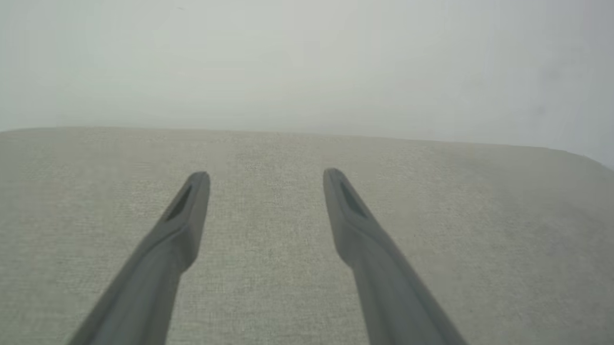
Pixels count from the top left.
the depth at the spot at (503, 285)?
Answer: About 26.8 centimetres
Depth estimate for the spot at (269, 173), please.
Answer: About 35.7 centimetres
What's the depth of the spot at (376, 193) in this frame?
Answer: About 35.1 centimetres
Would you say the spot at (196, 227) or the spot at (344, 281) is farther from the camera?
Answer: The spot at (344, 281)
